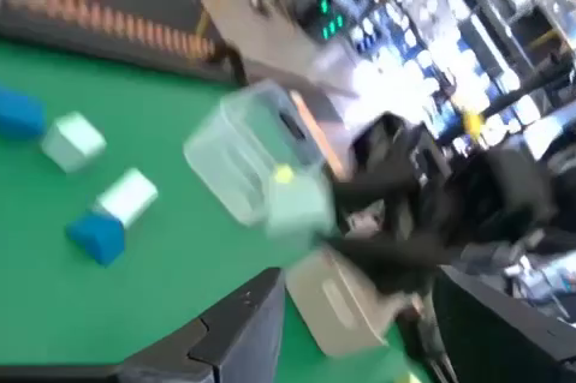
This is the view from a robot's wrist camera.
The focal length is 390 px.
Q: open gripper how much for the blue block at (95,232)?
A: Around 4.1 cm
